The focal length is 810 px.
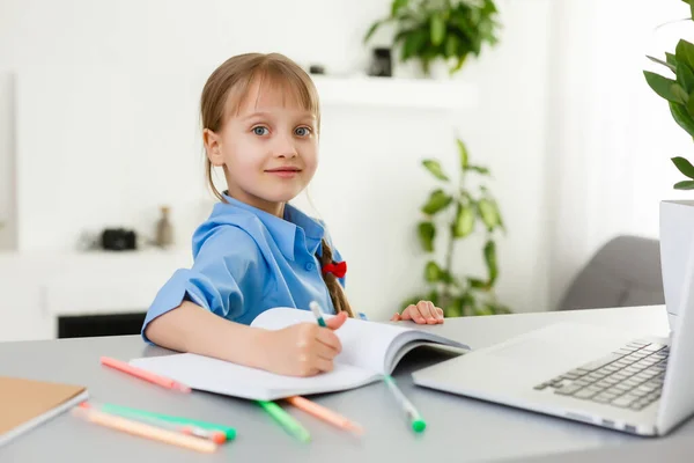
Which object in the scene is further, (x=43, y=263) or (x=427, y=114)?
(x=427, y=114)

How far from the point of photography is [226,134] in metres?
1.27

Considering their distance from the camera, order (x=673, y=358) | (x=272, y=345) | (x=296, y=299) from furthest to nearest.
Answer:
(x=296, y=299)
(x=272, y=345)
(x=673, y=358)

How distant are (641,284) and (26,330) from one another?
2381 mm

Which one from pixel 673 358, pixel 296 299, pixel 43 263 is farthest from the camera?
pixel 43 263

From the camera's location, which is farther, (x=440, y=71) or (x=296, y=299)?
(x=440, y=71)

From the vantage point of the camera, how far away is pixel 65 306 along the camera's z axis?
3.04 metres

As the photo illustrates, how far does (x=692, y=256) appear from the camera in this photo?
67cm

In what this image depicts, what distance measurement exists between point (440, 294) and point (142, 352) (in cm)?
297

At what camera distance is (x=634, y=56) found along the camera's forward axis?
362cm

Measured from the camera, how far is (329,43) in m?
3.67

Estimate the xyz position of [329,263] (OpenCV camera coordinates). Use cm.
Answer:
(-3, 5, 139)

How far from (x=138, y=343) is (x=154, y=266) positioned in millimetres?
2135

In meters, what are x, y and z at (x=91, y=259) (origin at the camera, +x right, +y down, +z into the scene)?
(-0.97, 0.11, 3.07)

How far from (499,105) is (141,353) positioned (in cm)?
322

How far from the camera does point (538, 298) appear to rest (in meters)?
4.11

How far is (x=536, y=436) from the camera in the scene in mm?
677

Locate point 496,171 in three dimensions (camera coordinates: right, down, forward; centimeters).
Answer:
(74, -30, 399)

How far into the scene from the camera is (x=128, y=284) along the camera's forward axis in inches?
122

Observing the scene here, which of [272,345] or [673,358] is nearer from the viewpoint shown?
[673,358]

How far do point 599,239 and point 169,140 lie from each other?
2.01 m

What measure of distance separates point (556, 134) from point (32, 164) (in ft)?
7.96

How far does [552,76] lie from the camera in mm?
4016
